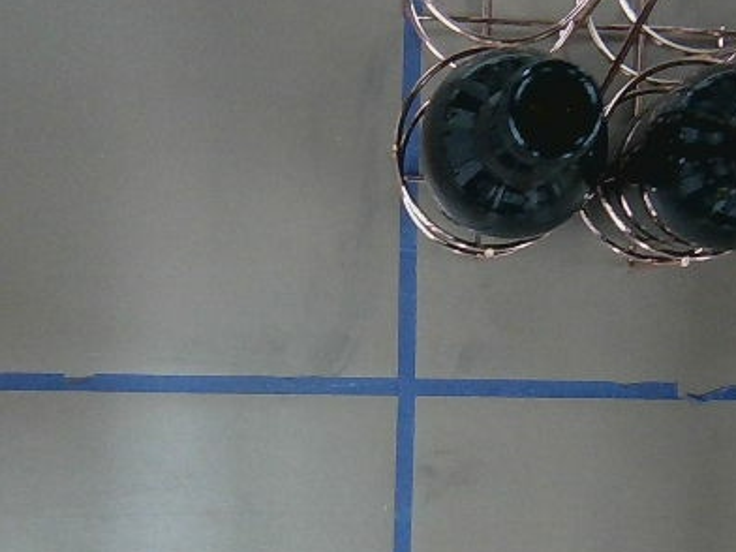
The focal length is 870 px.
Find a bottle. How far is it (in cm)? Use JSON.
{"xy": [515, 122], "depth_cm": 23.6}
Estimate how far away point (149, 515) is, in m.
0.489
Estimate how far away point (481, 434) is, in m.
0.491
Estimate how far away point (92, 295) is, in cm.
48.3
